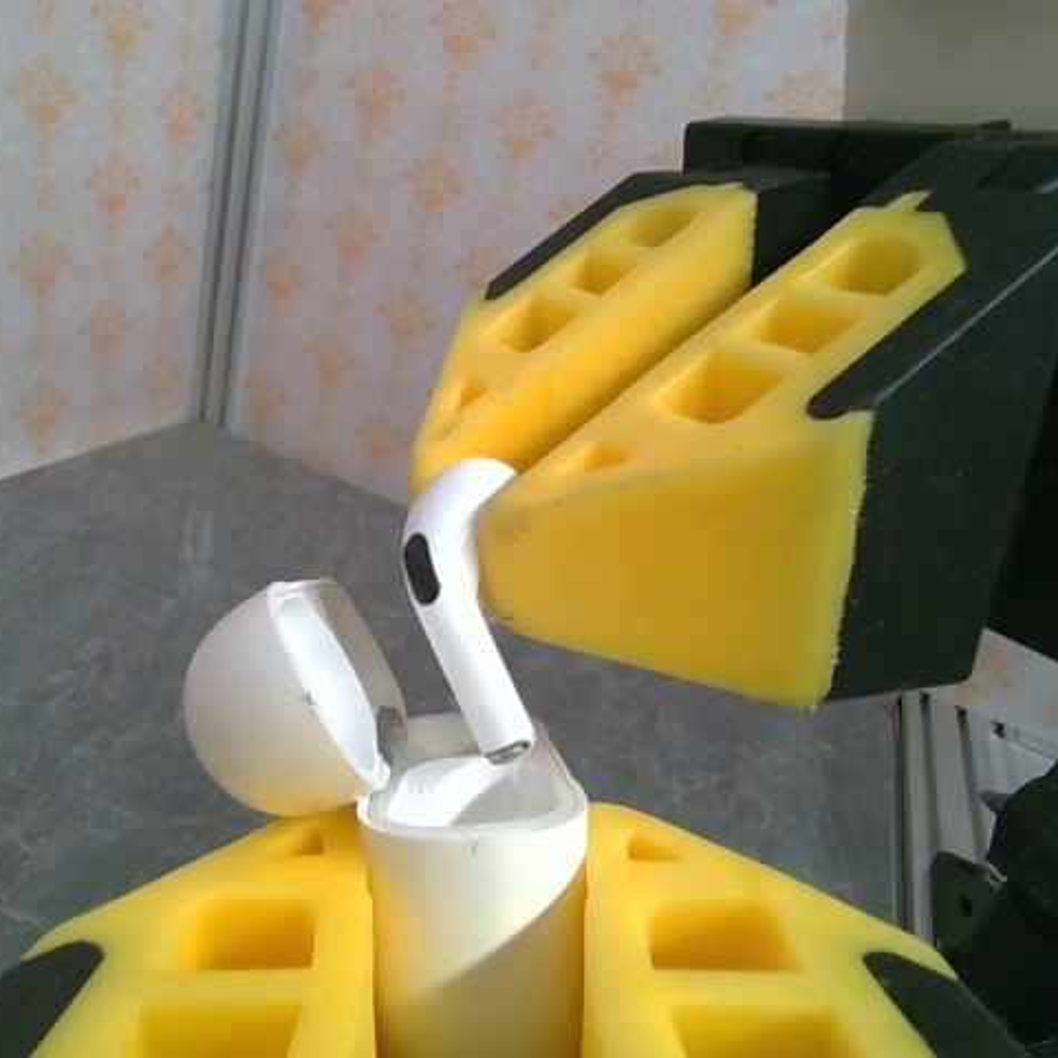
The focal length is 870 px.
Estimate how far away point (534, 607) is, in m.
0.092
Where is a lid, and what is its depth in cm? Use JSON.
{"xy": [294, 704], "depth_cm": 7.1}
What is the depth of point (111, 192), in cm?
72.1
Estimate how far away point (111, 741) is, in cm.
47.1
